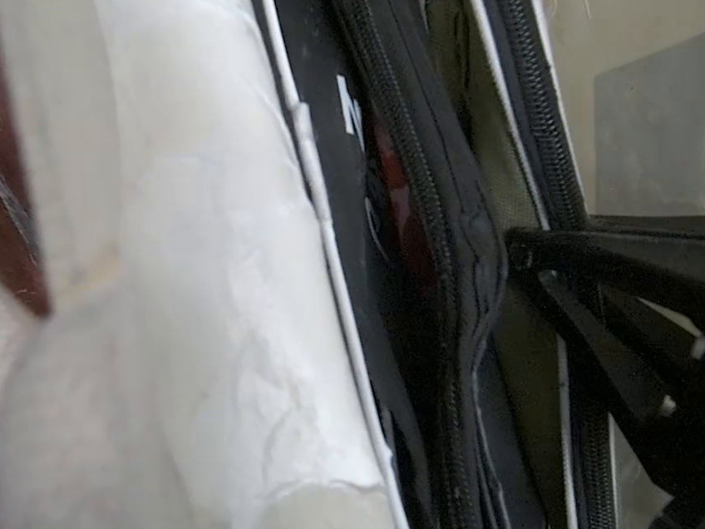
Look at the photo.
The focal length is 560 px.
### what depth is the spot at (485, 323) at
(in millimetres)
155mm

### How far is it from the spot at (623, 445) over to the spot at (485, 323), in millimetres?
71mm

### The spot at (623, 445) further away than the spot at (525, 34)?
yes

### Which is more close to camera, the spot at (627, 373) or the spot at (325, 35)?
the spot at (325, 35)

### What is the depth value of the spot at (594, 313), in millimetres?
179mm

